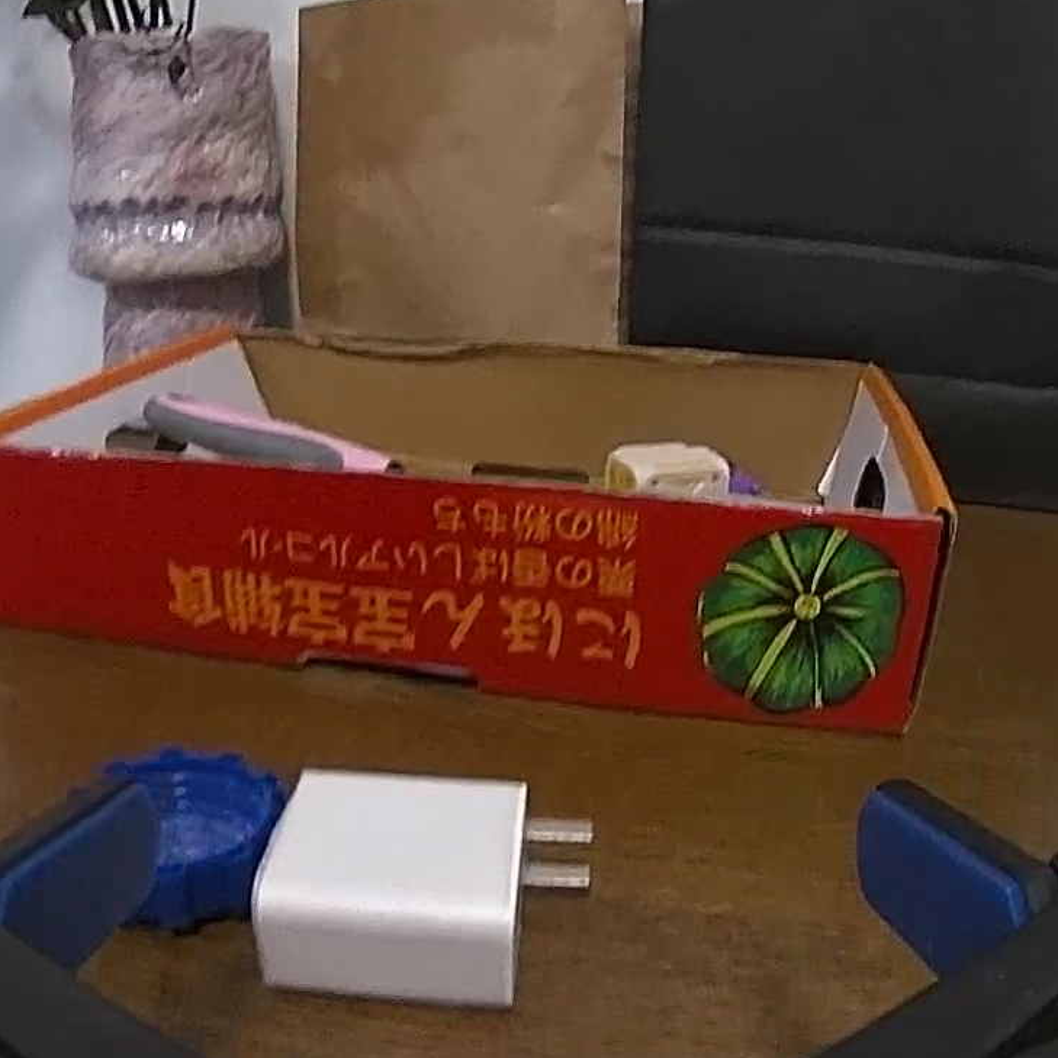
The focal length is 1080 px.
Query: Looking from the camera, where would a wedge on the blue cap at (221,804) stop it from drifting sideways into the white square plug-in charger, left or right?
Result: Right
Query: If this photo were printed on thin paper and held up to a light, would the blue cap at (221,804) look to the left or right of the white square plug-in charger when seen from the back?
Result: Right
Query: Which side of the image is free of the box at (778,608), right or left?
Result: Left
